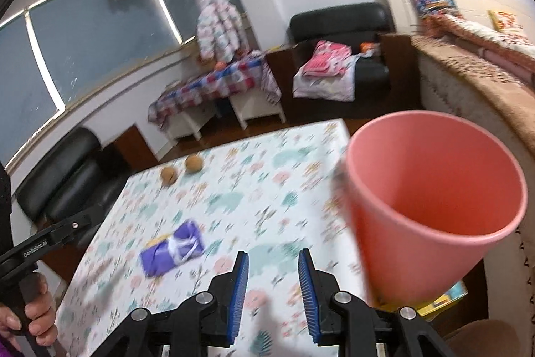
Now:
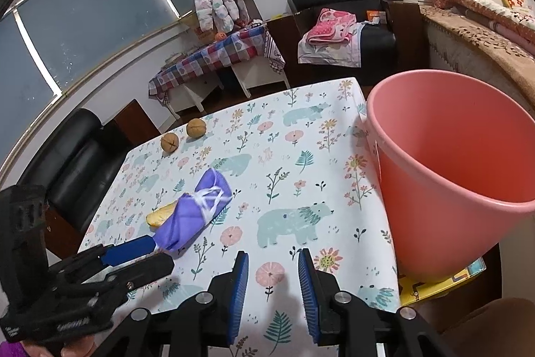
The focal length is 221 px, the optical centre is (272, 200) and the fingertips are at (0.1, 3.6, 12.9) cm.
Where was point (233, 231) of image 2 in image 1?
[225, 262]
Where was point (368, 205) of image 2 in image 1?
[340, 242]
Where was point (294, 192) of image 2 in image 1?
[278, 229]
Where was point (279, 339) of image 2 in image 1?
[262, 352]
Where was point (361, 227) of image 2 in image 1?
[334, 260]
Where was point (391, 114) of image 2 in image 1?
[370, 158]
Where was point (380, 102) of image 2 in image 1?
[359, 148]
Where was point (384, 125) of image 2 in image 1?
[362, 169]
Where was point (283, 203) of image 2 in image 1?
[269, 238]
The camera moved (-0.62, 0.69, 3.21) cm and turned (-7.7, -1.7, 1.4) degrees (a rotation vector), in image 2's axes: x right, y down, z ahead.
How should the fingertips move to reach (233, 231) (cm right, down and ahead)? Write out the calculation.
Same point in image 1: (225, 262)
Lens distortion: small
With the camera's turn undone = (225, 262) rotated by (7.7, 1.7, -1.4) degrees = (234, 232)
Shift in x = 234 - 233 = 1 px, too small to triangulate
Depth ≈ 20.3 cm
Right of the camera ≈ -3.7 cm
Down from the camera ≈ 3.0 cm
Offset = (right, down, depth) - fingertips = (-3.7, 3.0, 20.3) - (0.1, 3.6, 12.9) = (-3.8, -0.6, 7.4) cm
Between the fingers? no
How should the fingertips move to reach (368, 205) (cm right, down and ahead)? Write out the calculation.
Same point in image 1: (340, 242)
Lens distortion: too large to triangulate
Depth ≈ 15.7 cm
Right of the camera ≈ 7.3 cm
Down from the camera ≈ 0.4 cm
Offset = (right, down, depth) - fingertips = (7.3, 0.4, 15.7) - (0.1, 3.6, 12.9) = (7.2, -3.2, 2.8) cm
Between the fingers? no
